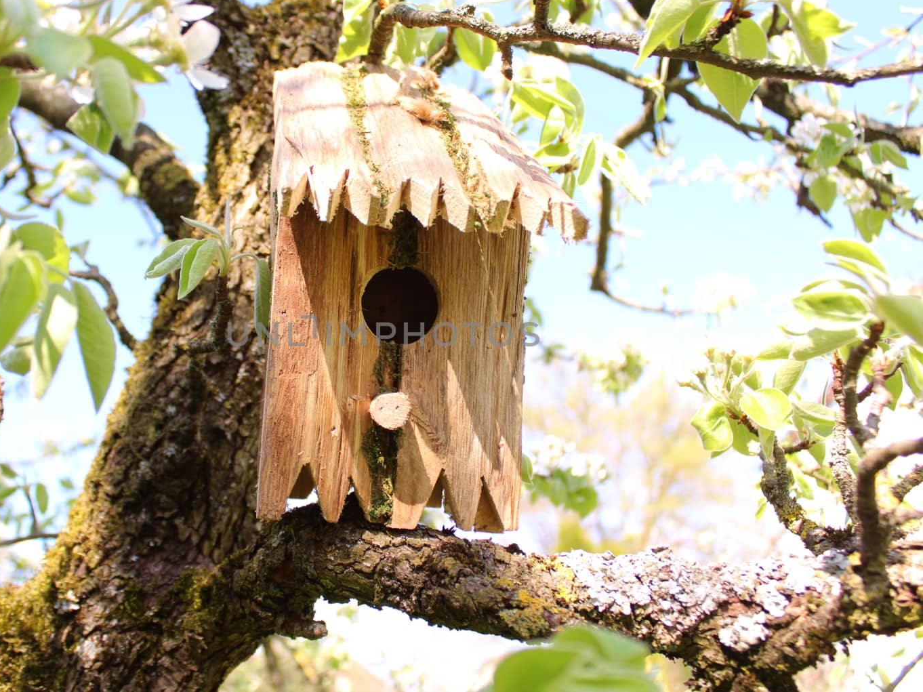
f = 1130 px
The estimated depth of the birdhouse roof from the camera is sixty centimetres.
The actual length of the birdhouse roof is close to seventeen centimetres.
